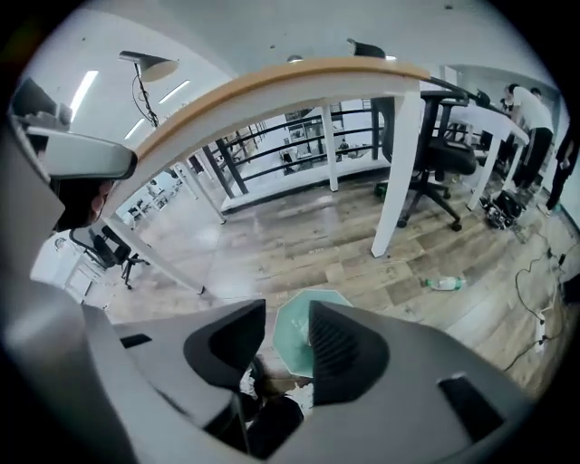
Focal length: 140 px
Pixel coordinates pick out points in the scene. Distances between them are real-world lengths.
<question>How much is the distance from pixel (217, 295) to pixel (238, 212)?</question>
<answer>approx. 82.6 cm</answer>
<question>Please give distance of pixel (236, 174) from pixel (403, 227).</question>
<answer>approx. 137.0 cm</answer>
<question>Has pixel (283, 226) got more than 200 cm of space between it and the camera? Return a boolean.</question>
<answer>false</answer>
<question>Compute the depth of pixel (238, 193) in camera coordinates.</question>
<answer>approx. 140.8 cm</answer>
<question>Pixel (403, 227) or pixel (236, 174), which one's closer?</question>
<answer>pixel (403, 227)</answer>
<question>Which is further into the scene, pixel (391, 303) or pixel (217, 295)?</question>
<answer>pixel (217, 295)</answer>
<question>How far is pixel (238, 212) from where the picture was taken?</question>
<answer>approx. 130.4 cm</answer>
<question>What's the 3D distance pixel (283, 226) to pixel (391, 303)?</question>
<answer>approx. 79.4 cm</answer>
